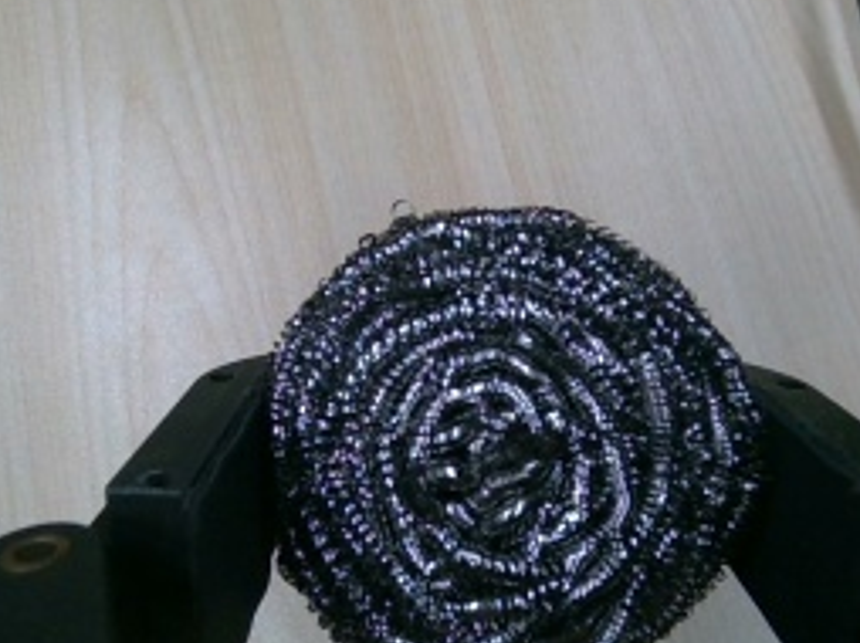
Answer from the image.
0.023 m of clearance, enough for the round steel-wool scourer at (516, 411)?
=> no
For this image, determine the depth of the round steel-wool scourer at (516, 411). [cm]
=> It's about 6.6 cm away.
